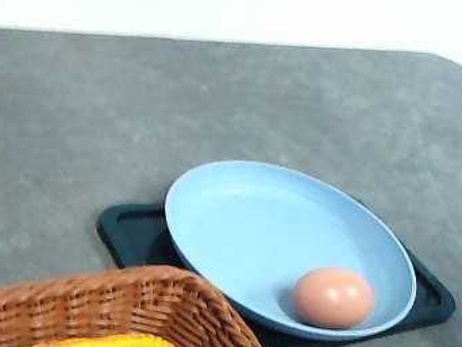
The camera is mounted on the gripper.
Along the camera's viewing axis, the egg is 420 millimeters out.
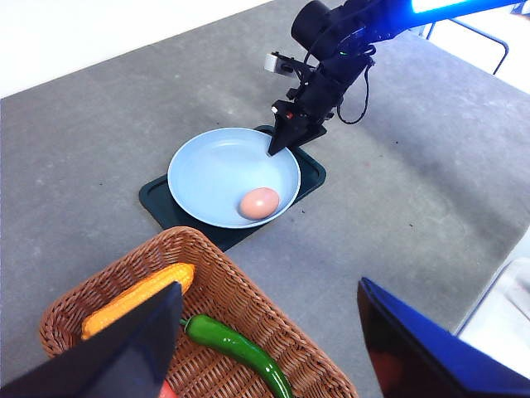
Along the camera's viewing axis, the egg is 532 millimeters out.
